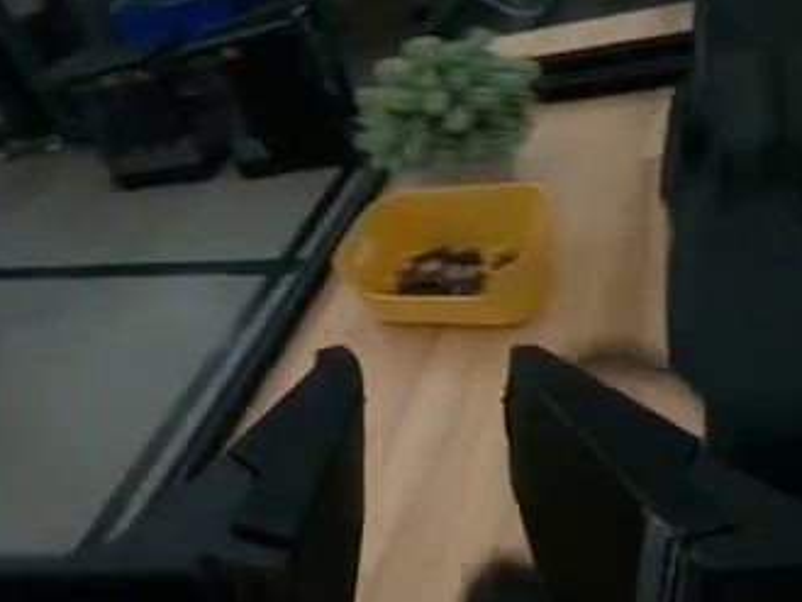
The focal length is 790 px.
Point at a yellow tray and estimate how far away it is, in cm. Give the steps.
Location: (493, 218)
Endpoints: (335, 254), (552, 254)
Size in the image = 552 − 335 = 217 px
Physical size ≈ 16.4 cm
Depth = focal length × physical size / size in the image = 790 × 16.4 / 217 = 59.7 cm
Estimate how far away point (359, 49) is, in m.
3.144
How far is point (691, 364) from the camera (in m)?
0.174
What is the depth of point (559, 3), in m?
2.906
